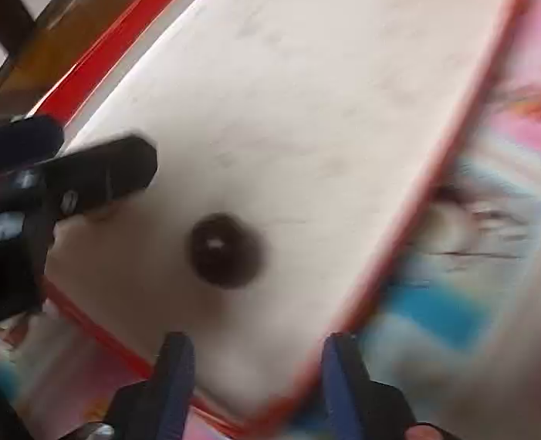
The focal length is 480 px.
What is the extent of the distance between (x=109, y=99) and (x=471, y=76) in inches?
7.83

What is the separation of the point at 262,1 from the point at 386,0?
7.6 cm

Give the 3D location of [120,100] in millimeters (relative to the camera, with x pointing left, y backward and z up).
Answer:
(86, -260, 69)

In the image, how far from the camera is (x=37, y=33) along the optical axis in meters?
0.904

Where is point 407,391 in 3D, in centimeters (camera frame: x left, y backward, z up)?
(-4.7, -15.1, -5.9)

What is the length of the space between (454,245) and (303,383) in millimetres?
78

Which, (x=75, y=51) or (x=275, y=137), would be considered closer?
(x=275, y=137)

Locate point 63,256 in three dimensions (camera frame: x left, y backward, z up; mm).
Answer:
(102, -219, -18)

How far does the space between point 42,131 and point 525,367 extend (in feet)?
0.634

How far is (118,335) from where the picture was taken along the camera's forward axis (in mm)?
190

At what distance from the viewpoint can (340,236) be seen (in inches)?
7.22

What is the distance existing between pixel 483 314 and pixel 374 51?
0.453 ft

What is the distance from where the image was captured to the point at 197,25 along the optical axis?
0.272 meters

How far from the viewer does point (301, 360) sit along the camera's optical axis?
165 millimetres

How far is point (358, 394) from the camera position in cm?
9.2

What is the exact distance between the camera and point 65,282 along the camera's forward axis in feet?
0.694

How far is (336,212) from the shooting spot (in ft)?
0.619

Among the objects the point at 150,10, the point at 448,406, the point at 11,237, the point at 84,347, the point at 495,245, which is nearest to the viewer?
the point at 11,237

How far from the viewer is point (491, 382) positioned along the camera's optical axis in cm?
14.4

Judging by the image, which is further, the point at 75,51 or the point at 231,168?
the point at 75,51

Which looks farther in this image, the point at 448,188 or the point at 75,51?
the point at 75,51

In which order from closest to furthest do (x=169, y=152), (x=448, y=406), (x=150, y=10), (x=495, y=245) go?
(x=448, y=406) → (x=495, y=245) → (x=169, y=152) → (x=150, y=10)

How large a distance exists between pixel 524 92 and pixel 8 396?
0.285 metres
